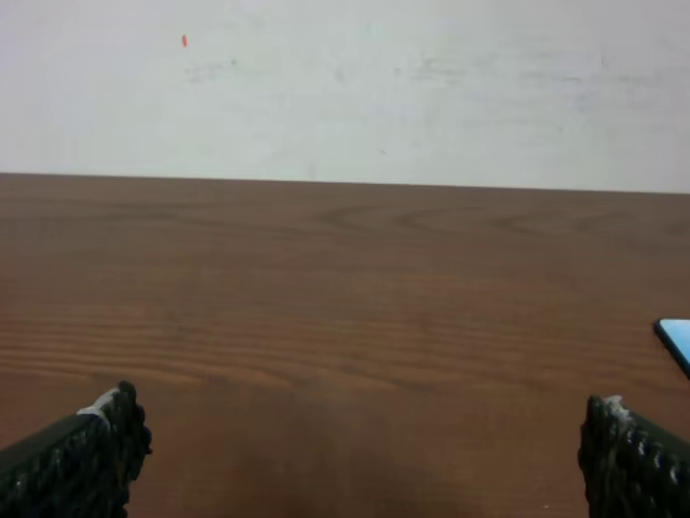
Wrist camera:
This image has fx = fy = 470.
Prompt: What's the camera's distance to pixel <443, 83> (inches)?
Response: 21.6 inches

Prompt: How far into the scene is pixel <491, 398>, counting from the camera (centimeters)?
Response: 31.0 centimeters

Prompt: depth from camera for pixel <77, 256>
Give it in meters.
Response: 0.460 meters

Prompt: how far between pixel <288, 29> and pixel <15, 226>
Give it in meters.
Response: 0.363 meters

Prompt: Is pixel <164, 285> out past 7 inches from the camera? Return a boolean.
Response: true

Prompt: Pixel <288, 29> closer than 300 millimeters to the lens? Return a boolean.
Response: false

